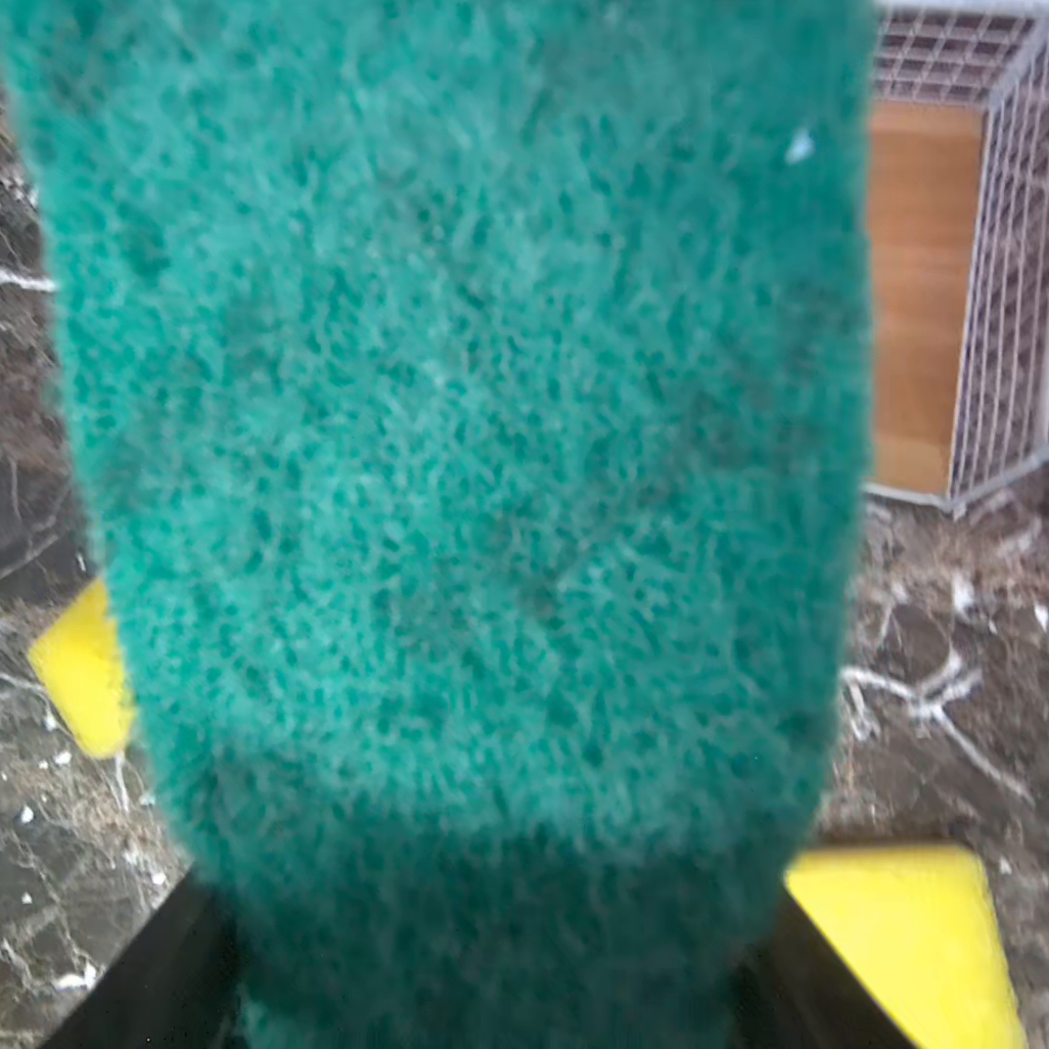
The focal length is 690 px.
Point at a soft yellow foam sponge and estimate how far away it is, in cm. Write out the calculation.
Pixel: (75, 654)
Edge pixels: (64, 613), (101, 756)
Span in pixels = sqrt((101 - 64)**2 + (756 - 613)**2) = 148 px
Actual span ~ 7.1 cm
Depth = focal length * actual span / span in pixels = 690 * 7.1 / 148 = 33.1 cm
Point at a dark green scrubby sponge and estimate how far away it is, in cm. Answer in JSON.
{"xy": [463, 267], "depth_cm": 5.5}
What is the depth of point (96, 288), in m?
0.06
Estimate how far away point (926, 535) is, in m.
0.31
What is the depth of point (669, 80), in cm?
5.2
